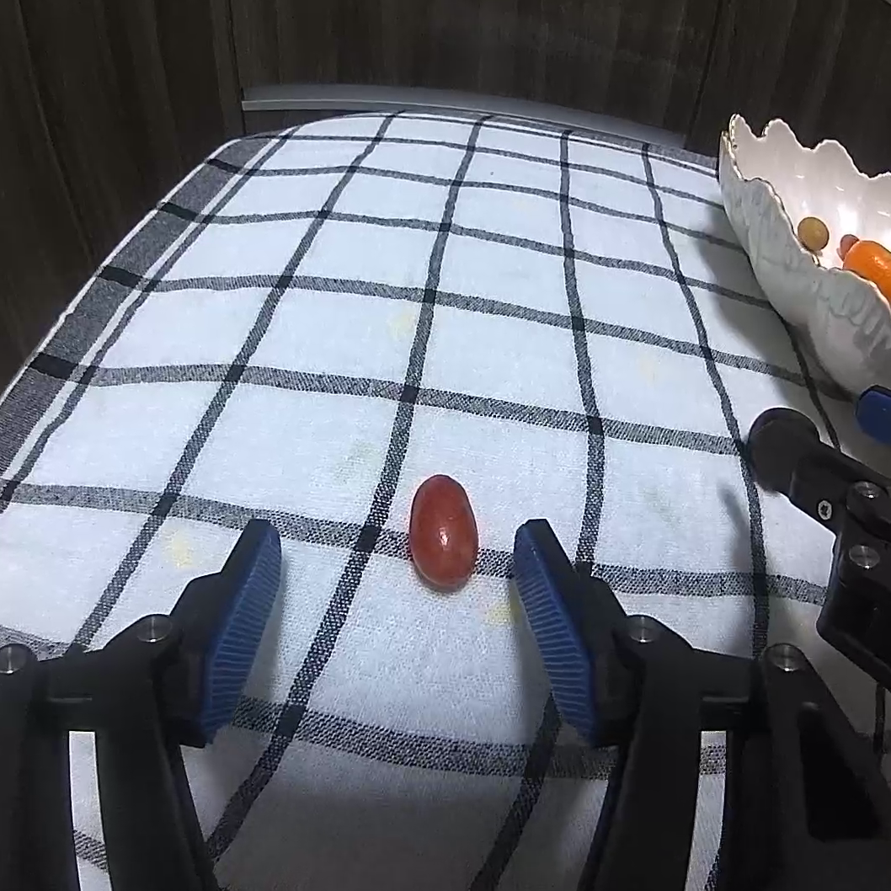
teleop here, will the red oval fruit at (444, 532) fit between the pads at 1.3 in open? Yes.
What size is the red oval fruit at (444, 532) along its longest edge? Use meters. 0.031 m.
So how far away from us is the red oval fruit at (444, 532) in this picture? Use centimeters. 12.7 cm.
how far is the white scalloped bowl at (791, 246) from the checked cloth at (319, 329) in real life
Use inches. 7.6 in.
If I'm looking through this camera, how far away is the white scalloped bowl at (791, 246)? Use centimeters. 15.4 cm.
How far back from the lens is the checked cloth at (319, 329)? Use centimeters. 19.1 cm.
